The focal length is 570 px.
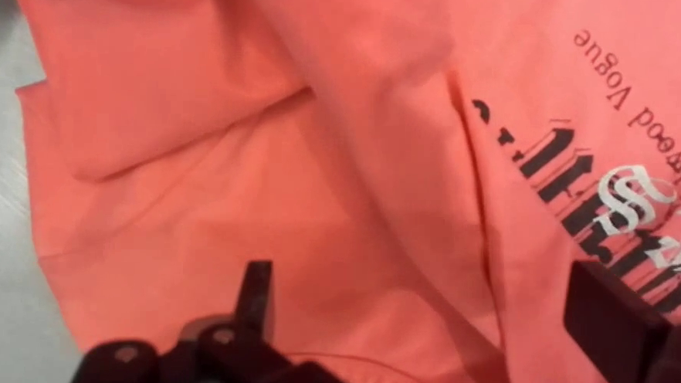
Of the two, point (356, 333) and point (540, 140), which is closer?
point (540, 140)

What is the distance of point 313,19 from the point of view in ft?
0.576

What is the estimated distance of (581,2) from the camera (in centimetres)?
19.8

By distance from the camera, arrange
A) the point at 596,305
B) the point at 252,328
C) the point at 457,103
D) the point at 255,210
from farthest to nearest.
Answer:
the point at 255,210 > the point at 457,103 > the point at 596,305 > the point at 252,328

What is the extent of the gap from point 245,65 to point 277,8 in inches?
0.96

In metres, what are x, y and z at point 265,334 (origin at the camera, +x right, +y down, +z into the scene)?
(-0.018, 0.034, 0.132)

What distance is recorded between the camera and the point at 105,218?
0.214 m

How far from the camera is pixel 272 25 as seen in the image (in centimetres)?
18.7

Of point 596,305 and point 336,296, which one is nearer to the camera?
point 596,305

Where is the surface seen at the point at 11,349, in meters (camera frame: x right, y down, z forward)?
(-0.147, 0.071, 0.244)

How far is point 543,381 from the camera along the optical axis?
228mm

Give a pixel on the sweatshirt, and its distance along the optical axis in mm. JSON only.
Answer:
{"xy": [198, 236], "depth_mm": 218}

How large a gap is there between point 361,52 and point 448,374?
0.136m

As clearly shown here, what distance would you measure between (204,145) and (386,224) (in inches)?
2.91

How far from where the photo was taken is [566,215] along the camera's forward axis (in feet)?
0.709

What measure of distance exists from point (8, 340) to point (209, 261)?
105 mm

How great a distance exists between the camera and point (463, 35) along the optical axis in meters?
0.192

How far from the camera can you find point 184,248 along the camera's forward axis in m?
0.219
